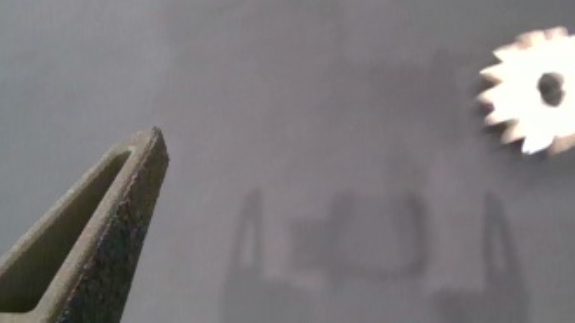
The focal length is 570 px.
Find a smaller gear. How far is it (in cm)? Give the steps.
Position in the image: (546, 98)
Endpoints: (528, 34), (571, 146)
Size in pixels = √((571 − 528)² + (146 − 34)²) = 120 px
Real size ≈ 5.0 cm
Depth = focal length × real size ÷ size in pixels = 570 × 5.0 ÷ 120 = 23.8 cm
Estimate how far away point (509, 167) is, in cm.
26.1
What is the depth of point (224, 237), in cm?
26.1
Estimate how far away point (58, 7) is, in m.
0.268
